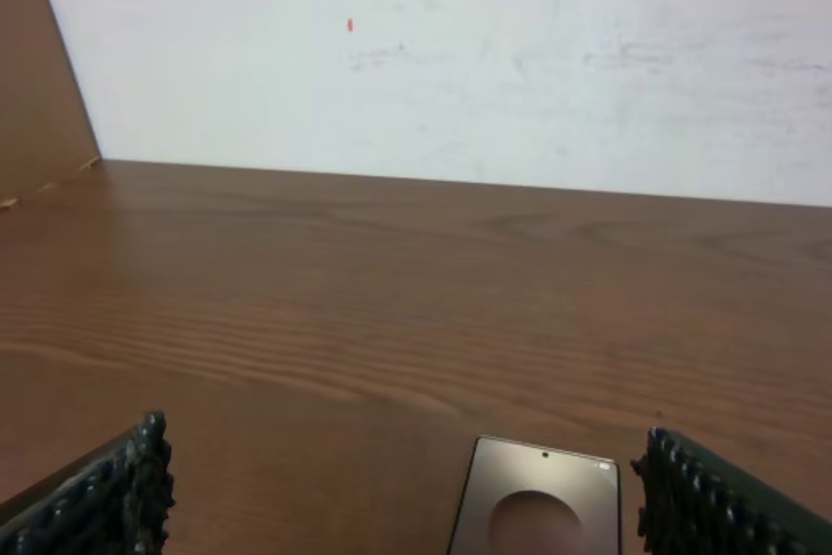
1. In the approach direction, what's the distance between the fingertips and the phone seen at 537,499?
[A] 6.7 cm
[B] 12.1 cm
B
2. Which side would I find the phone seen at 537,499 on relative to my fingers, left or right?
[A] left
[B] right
B
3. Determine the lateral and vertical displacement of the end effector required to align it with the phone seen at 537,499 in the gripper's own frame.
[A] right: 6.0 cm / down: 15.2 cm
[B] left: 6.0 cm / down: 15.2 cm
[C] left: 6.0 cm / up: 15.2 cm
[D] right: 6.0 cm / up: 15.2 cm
A
